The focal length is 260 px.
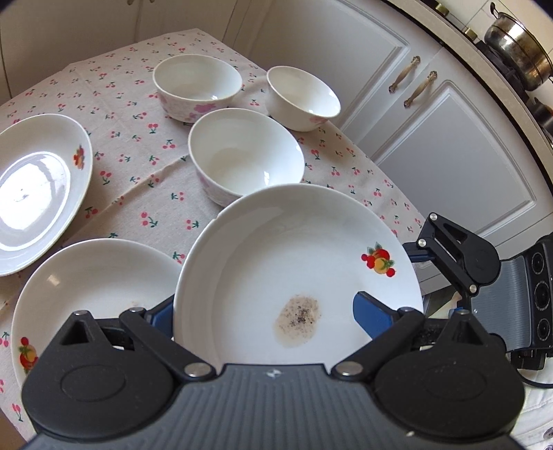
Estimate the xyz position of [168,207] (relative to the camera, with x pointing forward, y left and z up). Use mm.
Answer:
(231, 100, 25)

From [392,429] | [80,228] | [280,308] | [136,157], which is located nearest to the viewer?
[392,429]

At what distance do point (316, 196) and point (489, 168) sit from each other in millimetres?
696

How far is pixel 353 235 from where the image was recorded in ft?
0.62

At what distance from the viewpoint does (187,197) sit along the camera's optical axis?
243mm

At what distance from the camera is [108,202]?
0.685 ft

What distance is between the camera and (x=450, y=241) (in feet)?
0.62

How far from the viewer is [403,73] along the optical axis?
524 mm

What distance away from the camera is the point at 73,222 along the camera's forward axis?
186mm

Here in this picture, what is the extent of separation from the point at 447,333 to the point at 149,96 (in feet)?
1.24

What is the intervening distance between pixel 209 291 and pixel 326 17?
795 mm

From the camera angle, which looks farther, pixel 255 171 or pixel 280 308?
pixel 255 171

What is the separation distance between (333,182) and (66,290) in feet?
1.05

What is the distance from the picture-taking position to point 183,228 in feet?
0.75

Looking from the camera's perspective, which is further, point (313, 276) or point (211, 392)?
point (313, 276)

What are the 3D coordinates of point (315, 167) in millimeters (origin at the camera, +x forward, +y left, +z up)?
(329, -54, 86)

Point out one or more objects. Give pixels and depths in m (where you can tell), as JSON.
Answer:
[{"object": "brown stain", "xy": [300, 320], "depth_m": 0.167}, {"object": "table", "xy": [145, 194], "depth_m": 0.226}, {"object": "steel pot", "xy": [518, 48]}]

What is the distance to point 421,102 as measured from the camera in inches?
21.74
